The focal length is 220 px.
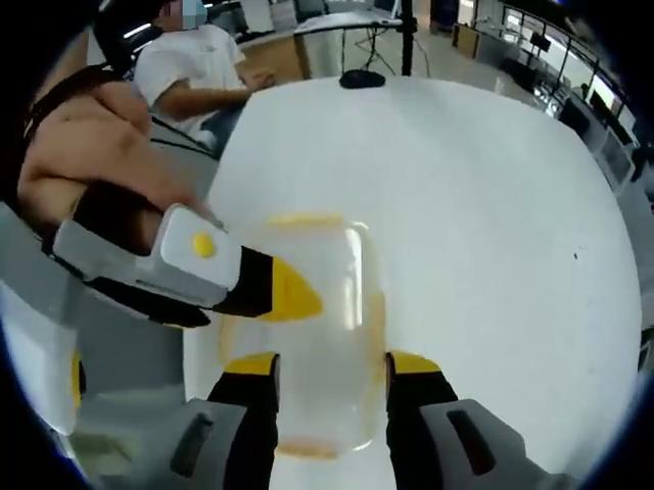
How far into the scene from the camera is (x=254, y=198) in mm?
276

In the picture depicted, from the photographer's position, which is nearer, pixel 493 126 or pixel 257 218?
pixel 257 218

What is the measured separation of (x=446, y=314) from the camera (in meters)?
0.194

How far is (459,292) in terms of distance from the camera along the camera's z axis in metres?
0.200

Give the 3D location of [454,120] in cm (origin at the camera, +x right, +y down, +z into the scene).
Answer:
(23.3, -24.7, 30.4)

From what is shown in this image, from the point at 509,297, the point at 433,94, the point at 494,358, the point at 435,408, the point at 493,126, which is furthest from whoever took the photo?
the point at 433,94

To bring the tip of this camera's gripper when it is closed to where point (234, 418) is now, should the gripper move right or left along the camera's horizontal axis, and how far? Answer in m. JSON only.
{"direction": "left", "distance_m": 0.041}

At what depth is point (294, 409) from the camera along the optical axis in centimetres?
17.5

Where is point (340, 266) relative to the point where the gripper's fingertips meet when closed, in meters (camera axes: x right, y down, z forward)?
(-0.001, -0.039, 0.099)

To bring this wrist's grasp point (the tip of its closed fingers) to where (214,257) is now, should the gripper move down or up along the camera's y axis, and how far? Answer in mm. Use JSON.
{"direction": "up", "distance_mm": 54}

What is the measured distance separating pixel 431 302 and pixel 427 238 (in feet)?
0.238

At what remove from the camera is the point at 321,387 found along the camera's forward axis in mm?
183

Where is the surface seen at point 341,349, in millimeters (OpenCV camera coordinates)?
(11, 95, 195)

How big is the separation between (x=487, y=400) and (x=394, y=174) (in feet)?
1.002

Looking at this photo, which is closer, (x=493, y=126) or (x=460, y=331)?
(x=460, y=331)

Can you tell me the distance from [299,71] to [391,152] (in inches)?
65.45

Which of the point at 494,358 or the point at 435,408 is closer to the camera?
the point at 435,408

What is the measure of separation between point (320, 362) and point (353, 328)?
1.88 inches

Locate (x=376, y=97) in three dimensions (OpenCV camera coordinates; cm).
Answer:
(9.2, -30.9, 34.7)

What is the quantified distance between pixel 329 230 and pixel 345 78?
37.5 cm

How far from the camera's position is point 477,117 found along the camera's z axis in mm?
308

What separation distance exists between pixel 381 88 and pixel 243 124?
303 millimetres

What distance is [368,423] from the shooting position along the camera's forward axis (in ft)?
0.533

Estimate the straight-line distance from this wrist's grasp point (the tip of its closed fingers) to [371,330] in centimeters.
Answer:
8.0

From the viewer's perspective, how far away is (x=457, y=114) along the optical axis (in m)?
0.313

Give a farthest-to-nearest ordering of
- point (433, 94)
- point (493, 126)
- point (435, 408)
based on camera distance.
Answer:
point (433, 94) > point (493, 126) > point (435, 408)

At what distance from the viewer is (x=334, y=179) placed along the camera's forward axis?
27.1 cm
